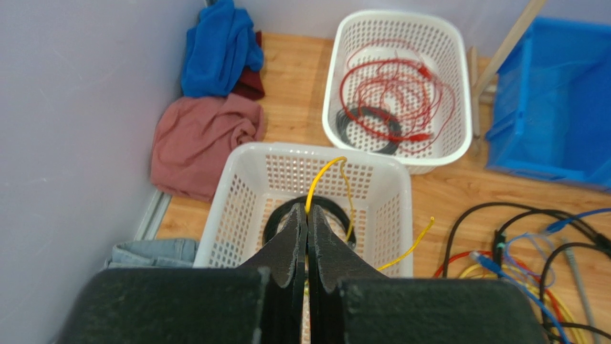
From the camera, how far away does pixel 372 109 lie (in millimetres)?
609

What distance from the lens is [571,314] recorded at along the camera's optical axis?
44.2cm

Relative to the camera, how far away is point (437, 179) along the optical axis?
548mm

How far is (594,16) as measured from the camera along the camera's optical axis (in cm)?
57.3

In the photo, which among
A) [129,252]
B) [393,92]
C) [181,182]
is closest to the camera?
[129,252]

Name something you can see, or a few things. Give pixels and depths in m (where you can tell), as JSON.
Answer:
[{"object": "thin yellow wire", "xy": [322, 171]}, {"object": "basket", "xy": [315, 148], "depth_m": 0.462}]

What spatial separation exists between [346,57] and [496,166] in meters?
0.37

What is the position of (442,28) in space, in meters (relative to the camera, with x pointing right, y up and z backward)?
(0.266, 0.294, -0.618)

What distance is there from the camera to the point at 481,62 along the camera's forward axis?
26.67 inches

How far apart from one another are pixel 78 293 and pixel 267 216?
11.64 inches

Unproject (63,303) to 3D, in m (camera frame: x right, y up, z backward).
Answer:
(-0.343, -0.178, -0.426)

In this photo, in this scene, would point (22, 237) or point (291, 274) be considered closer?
point (291, 274)

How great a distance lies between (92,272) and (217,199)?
0.784 feet

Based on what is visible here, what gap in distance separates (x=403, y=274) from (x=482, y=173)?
29.1 cm

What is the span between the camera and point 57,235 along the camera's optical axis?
400 mm

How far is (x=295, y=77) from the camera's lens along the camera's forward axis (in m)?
0.67

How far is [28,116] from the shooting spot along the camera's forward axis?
34.2 centimetres

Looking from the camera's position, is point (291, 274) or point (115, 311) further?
point (291, 274)
